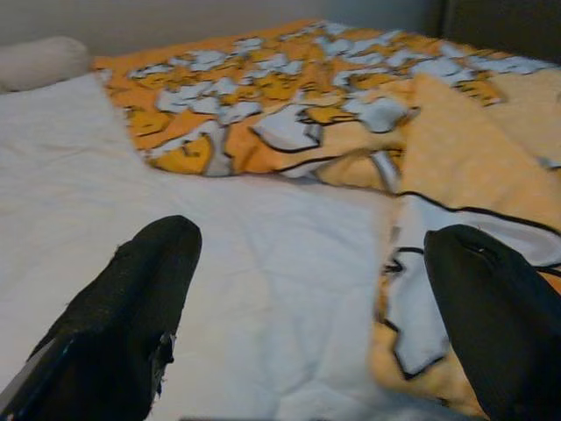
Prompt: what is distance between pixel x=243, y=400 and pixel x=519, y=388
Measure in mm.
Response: 280 millimeters

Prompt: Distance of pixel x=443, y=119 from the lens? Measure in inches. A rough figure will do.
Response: 19 inches

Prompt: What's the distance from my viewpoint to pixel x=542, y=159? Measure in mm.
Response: 499 millimeters

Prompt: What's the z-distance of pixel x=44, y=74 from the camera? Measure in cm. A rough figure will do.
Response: 101 centimeters

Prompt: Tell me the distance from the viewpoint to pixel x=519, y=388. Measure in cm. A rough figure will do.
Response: 7 centimeters

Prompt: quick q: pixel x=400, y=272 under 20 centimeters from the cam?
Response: no

